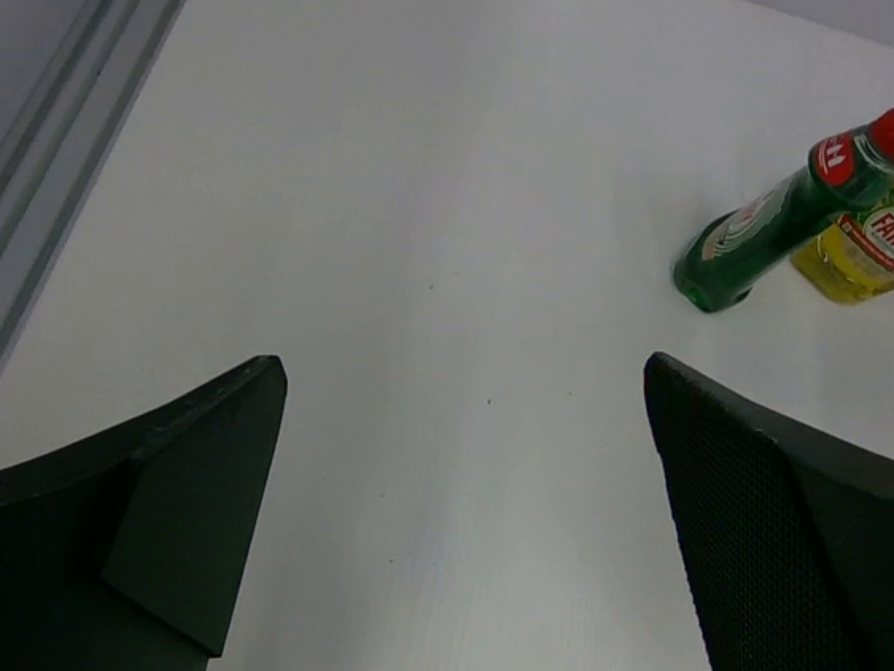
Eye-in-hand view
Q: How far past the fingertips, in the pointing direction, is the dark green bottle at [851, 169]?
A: Around 0.201 m.
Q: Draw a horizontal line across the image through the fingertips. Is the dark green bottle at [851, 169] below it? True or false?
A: False.
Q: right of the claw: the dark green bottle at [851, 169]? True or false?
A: True.
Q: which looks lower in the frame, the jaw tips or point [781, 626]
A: Point [781, 626].
